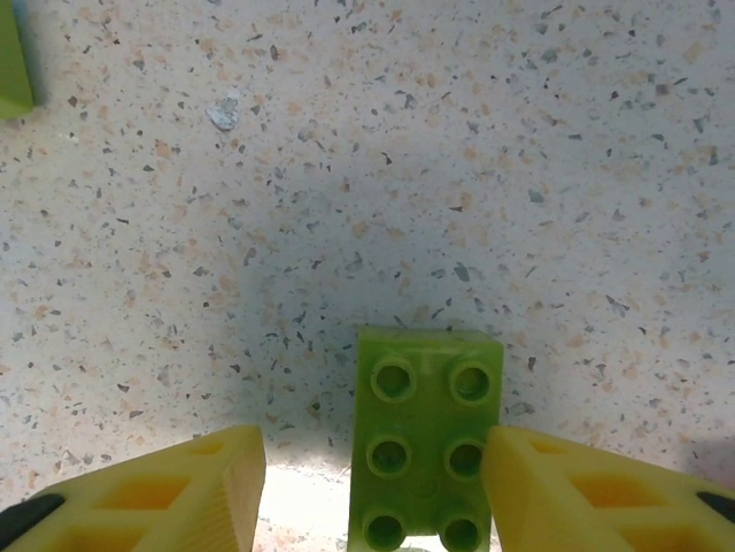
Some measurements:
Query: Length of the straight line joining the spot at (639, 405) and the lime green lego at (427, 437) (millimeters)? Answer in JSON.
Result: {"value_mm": 59}
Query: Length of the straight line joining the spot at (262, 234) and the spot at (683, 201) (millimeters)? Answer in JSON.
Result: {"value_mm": 107}
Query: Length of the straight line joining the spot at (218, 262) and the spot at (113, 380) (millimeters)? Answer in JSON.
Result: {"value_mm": 43}
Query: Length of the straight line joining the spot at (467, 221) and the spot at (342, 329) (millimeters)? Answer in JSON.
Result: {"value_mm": 42}
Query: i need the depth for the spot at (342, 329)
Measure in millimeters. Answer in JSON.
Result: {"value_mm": 116}
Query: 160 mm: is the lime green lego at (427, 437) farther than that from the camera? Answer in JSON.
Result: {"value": false}
